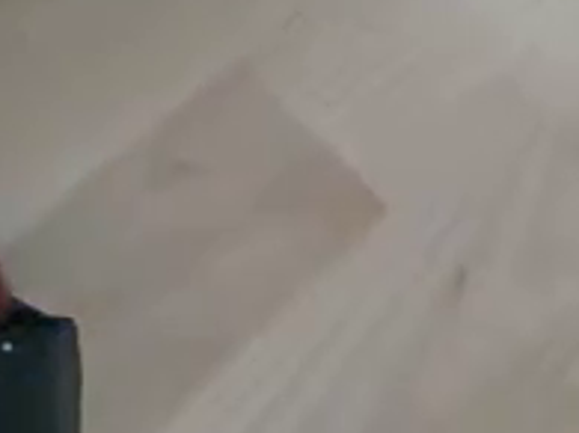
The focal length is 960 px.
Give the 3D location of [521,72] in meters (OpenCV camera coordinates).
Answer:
(0.058, -0.036, 0.239)

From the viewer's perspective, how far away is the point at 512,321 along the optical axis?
0.214 meters

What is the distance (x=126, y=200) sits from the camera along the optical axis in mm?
203

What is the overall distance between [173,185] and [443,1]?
8.7cm

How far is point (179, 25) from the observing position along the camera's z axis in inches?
8.69

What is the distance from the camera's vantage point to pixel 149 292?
0.197 m

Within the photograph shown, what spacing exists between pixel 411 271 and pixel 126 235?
62 mm

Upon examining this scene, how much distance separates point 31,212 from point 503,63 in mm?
120

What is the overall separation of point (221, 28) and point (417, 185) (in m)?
0.058

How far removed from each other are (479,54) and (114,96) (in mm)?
91

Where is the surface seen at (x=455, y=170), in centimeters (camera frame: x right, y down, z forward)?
(3.9, -1.1, 22.4)

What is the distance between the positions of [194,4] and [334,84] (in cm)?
3.8

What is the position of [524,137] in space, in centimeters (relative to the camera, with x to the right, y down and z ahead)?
(5.7, -1.9, 23.2)

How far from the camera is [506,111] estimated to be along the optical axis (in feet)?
0.766

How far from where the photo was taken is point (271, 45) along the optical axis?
0.225 meters

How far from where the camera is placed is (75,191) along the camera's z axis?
0.660ft

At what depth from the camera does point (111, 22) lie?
0.217 metres

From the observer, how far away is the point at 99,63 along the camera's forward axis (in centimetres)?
21.3
